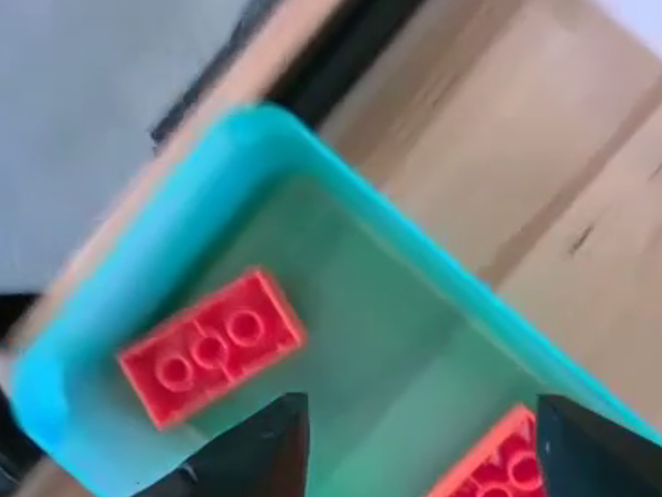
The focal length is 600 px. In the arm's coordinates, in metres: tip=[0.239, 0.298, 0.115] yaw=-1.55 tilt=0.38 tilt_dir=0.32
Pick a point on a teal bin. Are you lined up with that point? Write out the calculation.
Teal bin: pixel (420, 360)
Spot straight below the gripper: (442, 373)
Offset right in the picture ≈ -0.009 m
Offset up in the picture ≈ 0.005 m
Picture right, in the arm's axes = (cos(yaw), sin(yaw)) = (cos(-1.55), sin(-1.55)) = (0.021, -1.000)
Picture up, in the arm's axes = (-sin(yaw), cos(yaw)) = (1.000, 0.021)
Move = offset right · picture right + offset up · picture up = -0.009 · (0.021, -1.000) + 0.005 · (1.000, 0.021) = (0.005, 0.009) m
New position = tip + move = (0.239, 0.298) + (0.005, 0.009) = (0.244, 0.307) m
Length of the move = √(0.005² + 0.009²) = 0.010 m
Lined up (within 0.02 m)? 0.010 < 0.02, so yes
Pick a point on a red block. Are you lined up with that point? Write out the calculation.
Red block: pixel (237, 332)
Spot straight below the gripper: (442, 373)
Offset right in the picture ≈ -0.076 m
Offset up in the picture ≈ 0.017 m
Picture right, in the arm's axes = (cos(yaw), sin(yaw)) = (cos(-1.55), sin(-1.55)) = (0.021, -1.000)
Picture up, in the arm's axes = (-sin(yaw), cos(yaw)) = (1.000, 0.021)
Move = offset right · picture right + offset up · picture up = -0.076 · (0.021, -1.000) + 0.017 · (1.000, 0.021) = (0.015, 0.076) m
New position = tip + move = (0.239, 0.298) + (0.015, 0.076) = (0.254, 0.374) m
Length of the move = √(0.015² + 0.076²) = 0.077 m
Lined up (within 0.02 m)? 0.077 ≥ 0.02, so no
